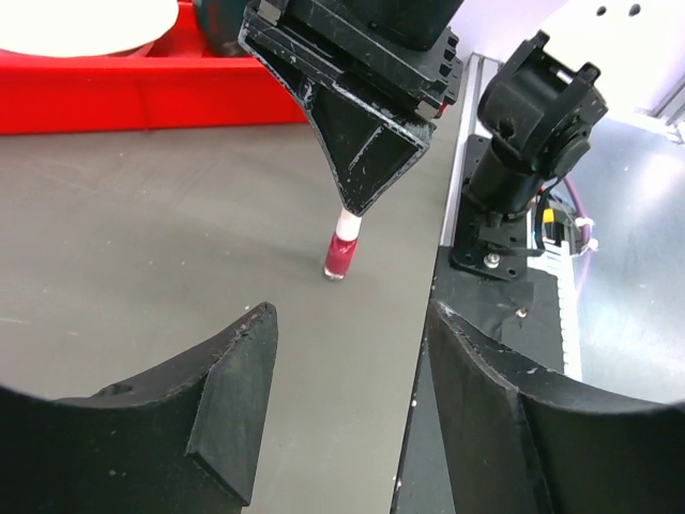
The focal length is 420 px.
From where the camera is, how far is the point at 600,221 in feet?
1.46

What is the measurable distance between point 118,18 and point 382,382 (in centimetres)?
45.5

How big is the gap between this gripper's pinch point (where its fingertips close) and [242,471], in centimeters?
6.3

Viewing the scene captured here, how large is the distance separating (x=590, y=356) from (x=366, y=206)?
232mm

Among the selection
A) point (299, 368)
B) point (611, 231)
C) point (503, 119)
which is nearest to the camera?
point (299, 368)

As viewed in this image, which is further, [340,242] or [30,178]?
[30,178]

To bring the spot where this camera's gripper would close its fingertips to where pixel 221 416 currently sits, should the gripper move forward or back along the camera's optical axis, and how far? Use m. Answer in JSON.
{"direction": "back", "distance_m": 0.060}

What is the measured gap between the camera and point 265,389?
130 mm

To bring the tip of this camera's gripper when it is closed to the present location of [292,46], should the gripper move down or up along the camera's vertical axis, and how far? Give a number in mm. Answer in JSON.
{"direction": "up", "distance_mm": 111}

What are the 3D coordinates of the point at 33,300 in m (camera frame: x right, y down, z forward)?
(-0.218, 0.030, 0.287)

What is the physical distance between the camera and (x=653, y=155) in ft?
1.77

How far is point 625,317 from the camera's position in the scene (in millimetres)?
371

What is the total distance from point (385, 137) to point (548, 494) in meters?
0.18

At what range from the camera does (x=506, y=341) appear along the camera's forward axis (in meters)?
0.33

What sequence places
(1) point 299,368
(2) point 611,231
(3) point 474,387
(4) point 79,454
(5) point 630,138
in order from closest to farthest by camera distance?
(4) point 79,454, (3) point 474,387, (1) point 299,368, (2) point 611,231, (5) point 630,138

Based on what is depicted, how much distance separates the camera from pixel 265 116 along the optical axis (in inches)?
16.87

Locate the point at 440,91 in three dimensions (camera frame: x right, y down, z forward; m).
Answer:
(0.042, -0.076, 0.190)

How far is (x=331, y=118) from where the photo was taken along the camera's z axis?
21.5 cm

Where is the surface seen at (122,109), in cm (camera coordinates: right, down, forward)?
(-20.4, -13.4, 37.4)

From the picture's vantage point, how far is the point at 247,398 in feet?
0.36

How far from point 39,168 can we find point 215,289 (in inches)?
7.68

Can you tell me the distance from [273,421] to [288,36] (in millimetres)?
222

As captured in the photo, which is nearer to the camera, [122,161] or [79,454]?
[79,454]

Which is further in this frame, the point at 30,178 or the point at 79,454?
the point at 30,178

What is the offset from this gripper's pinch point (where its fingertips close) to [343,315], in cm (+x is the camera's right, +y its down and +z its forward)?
(-0.5, 2.6, 17.6)

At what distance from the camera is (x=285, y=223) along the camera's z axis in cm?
36.8

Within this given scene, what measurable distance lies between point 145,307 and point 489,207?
0.31m
